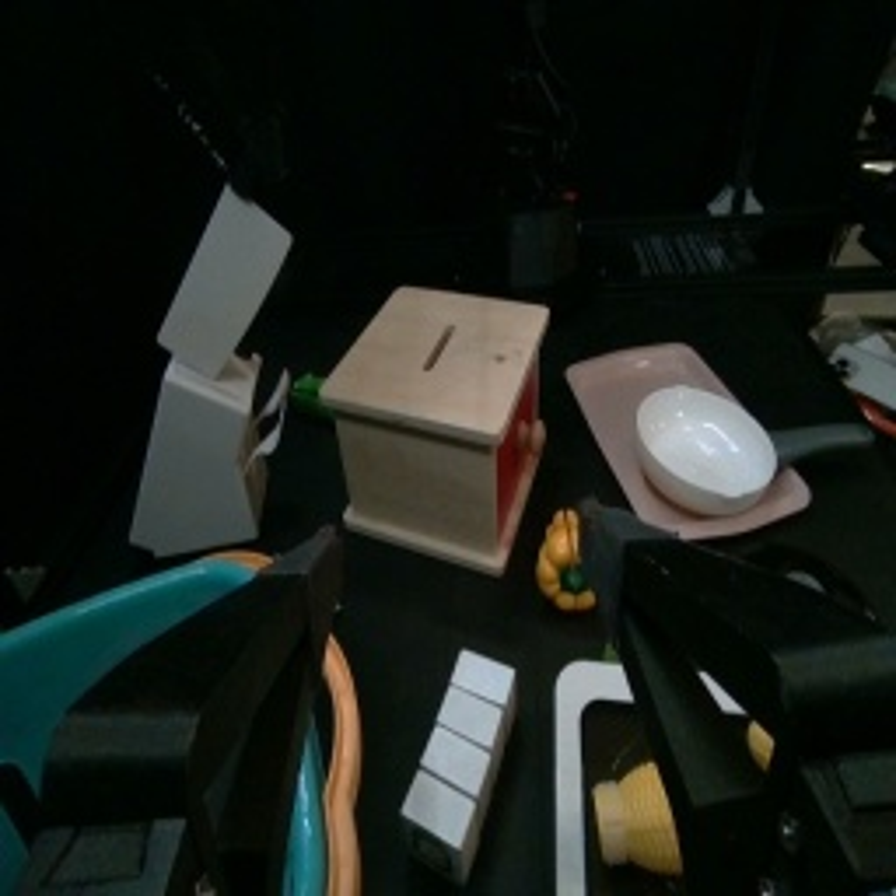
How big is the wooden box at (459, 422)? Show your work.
Actual span ≈ 17.4 cm
Edge pixels: (328, 383), (539, 446)
Span in the image = √((539 - 328)² + (446 - 383)²) = 220 px
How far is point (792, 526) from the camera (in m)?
0.402
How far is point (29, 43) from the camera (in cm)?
44.6
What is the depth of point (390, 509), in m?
0.418
